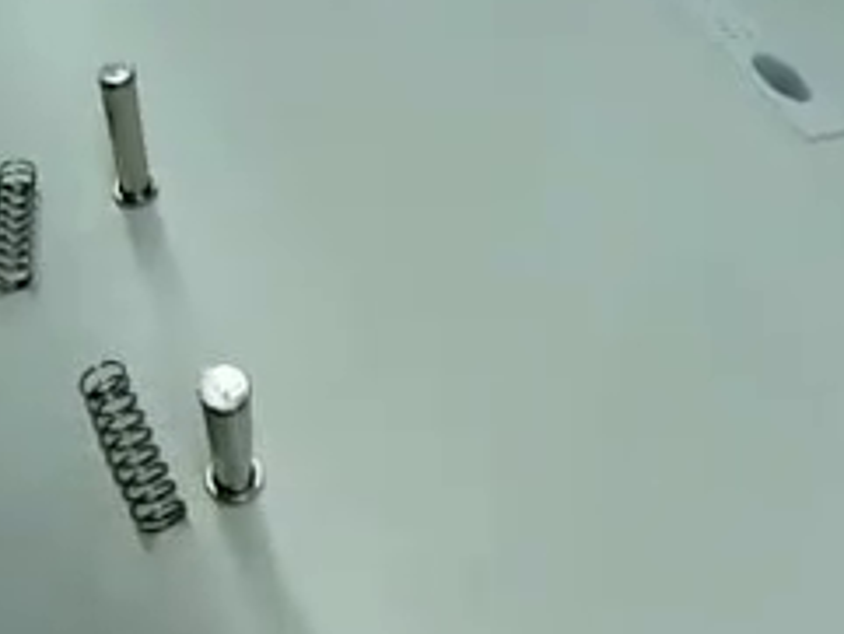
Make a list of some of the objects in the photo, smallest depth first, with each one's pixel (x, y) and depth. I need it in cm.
1. silver metal pin: [225, 394]; 16.3 cm
2. silver metal pin: [117, 82]; 20.7 cm
3. metal coil spring: [124, 436]; 21.4 cm

